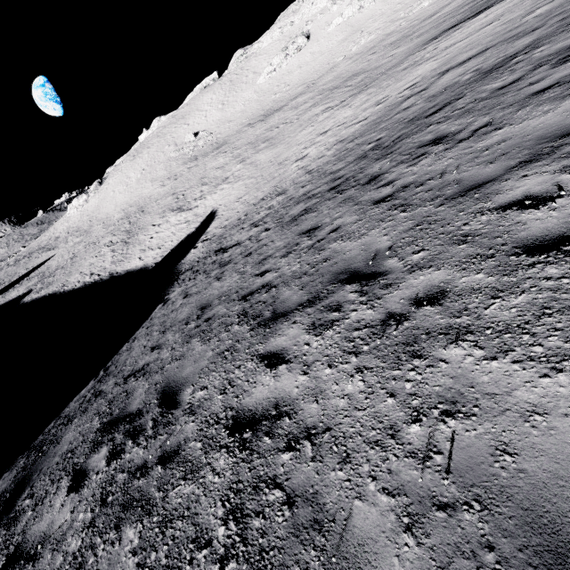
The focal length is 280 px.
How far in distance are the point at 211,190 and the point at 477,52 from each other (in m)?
28.9

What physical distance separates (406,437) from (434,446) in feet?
0.74

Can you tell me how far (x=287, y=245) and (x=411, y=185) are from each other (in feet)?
12.5

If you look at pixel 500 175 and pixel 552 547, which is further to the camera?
pixel 500 175

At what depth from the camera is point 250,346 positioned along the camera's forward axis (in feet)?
16.7

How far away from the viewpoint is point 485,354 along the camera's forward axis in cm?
260

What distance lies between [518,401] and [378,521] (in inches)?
54.8

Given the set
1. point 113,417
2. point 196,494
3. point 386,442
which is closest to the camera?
point 386,442

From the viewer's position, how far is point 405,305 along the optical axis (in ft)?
11.9

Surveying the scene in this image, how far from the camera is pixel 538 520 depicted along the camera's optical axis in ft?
5.50

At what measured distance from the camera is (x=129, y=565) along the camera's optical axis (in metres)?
2.97

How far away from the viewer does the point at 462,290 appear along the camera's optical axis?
3.29 m

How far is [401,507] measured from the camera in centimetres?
209

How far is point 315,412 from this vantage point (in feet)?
10.4

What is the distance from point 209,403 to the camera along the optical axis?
14.6 feet

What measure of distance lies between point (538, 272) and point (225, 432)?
407cm

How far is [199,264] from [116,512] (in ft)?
50.1

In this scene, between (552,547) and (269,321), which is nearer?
(552,547)

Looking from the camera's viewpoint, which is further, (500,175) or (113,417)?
(113,417)

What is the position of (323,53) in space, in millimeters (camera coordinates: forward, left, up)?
(50438, -6856, 40902)

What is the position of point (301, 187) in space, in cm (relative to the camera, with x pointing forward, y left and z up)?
(1525, -88, 522)

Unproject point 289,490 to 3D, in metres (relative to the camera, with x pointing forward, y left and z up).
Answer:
(2.66, -0.04, -1.92)

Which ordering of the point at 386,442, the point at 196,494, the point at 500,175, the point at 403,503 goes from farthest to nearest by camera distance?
1. the point at 500,175
2. the point at 196,494
3. the point at 386,442
4. the point at 403,503
